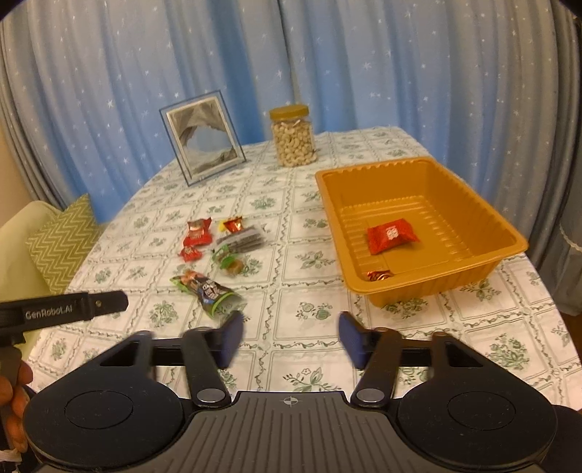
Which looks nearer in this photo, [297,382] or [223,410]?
[223,410]

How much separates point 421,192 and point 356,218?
136 mm

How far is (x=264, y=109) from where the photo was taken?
31.59 inches

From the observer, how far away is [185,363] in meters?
0.07

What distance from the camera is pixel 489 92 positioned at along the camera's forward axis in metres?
0.68

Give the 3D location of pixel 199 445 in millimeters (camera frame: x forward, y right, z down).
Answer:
(40, -17, 37)

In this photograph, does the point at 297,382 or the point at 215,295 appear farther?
the point at 215,295

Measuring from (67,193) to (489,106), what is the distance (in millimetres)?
1941

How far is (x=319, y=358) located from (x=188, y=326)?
0.542 ft

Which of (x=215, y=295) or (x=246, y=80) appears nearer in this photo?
(x=215, y=295)

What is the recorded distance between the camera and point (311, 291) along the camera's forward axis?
12.72 inches

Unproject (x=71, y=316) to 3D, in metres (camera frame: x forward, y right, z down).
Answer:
(0.133, -0.143, 0.042)

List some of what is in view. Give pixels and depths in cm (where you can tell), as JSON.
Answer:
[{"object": "red packet", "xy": [390, 235], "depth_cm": 33.9}, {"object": "small red-gold candy", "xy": [378, 275]}, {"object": "orange tray", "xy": [484, 215], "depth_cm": 28.0}]

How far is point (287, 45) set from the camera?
0.68 metres

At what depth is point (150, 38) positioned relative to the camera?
0.64 meters

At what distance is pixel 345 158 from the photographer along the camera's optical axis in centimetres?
61.4

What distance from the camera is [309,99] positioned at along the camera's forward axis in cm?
79.6

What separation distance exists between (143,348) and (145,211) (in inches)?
24.35
